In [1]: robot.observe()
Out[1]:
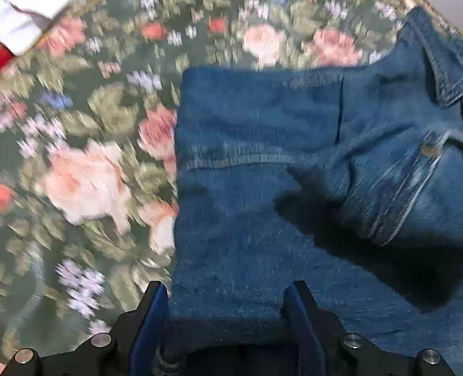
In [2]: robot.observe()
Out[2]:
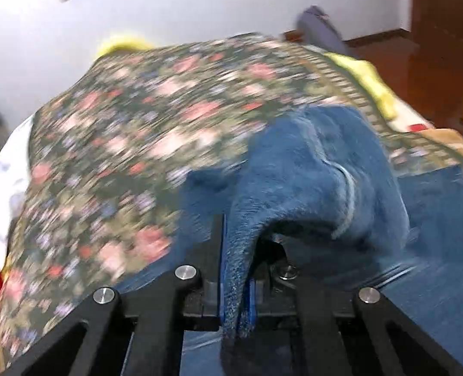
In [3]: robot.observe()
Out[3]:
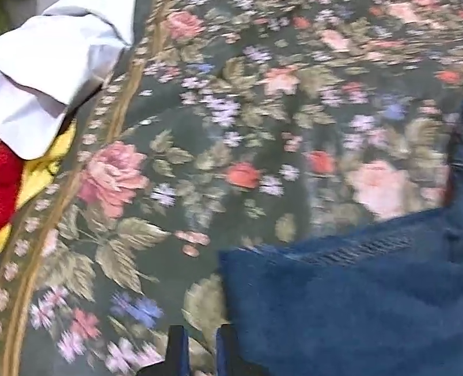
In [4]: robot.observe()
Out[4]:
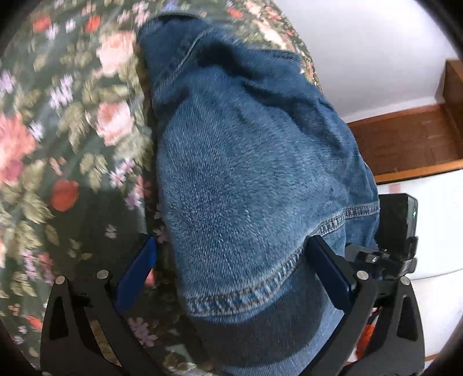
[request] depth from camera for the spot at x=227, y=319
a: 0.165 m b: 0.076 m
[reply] b
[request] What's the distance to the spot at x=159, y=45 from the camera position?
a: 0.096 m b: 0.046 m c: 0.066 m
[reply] a
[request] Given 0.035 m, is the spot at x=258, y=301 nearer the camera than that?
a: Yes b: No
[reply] b
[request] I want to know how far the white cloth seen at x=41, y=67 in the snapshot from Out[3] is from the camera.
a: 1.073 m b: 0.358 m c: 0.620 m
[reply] b
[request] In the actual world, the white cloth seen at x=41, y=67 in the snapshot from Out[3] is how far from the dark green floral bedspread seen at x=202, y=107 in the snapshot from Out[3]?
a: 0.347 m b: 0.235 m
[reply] b
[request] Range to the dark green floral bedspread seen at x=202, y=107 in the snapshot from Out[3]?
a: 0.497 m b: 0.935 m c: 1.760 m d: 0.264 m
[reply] d
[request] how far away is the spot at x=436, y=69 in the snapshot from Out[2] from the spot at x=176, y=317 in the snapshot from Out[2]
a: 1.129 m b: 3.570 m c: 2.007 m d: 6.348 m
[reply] c
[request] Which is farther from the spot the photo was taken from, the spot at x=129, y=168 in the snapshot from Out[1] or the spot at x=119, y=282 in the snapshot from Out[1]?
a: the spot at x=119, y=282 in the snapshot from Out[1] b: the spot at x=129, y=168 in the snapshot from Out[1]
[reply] b
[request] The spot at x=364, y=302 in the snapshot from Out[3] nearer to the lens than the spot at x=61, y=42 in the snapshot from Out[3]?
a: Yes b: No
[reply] a
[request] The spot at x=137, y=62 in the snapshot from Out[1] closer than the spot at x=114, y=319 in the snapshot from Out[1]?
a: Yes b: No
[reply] b
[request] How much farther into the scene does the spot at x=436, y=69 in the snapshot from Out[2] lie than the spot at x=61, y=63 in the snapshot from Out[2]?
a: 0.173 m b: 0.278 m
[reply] a
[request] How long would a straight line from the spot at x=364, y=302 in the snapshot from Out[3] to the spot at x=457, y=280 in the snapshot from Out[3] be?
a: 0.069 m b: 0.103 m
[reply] a
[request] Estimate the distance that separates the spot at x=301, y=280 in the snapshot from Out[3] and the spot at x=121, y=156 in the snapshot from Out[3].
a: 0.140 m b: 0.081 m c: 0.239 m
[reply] a
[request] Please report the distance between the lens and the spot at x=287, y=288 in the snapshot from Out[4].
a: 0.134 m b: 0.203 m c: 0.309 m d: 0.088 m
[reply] d
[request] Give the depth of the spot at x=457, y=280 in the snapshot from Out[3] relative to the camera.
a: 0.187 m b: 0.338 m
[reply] a
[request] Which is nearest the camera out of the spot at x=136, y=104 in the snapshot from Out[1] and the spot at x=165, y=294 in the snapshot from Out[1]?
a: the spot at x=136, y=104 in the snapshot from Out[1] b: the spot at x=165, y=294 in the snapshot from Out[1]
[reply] b
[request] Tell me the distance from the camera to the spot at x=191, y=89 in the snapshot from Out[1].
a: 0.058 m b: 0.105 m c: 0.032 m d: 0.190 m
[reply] d
